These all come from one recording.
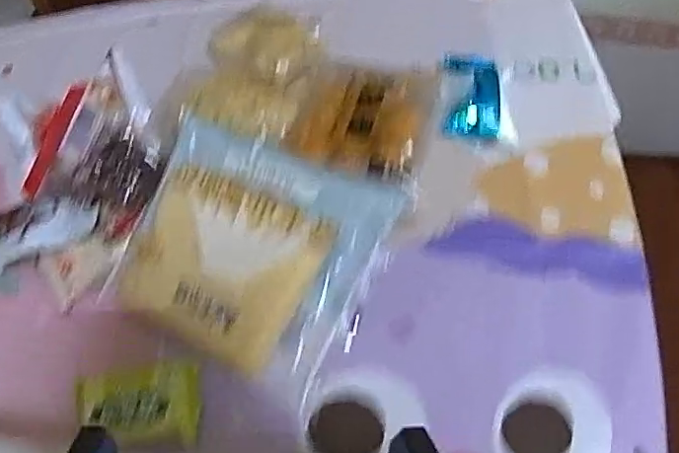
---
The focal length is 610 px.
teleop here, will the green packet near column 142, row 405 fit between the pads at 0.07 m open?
yes
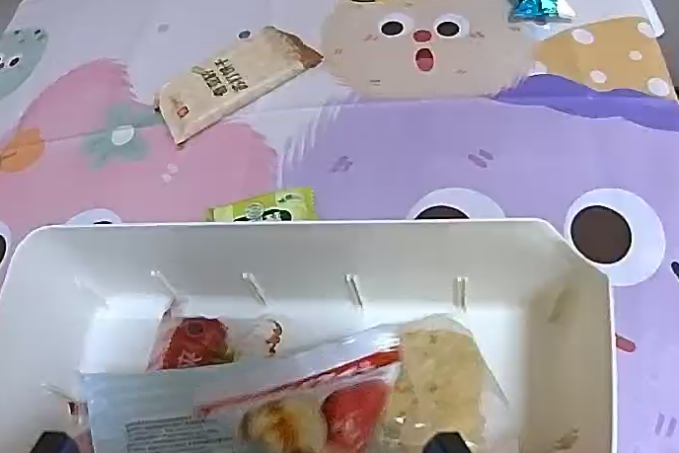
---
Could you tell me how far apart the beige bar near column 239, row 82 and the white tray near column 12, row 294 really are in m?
around 0.237 m
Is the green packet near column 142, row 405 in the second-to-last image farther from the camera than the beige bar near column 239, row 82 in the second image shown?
no
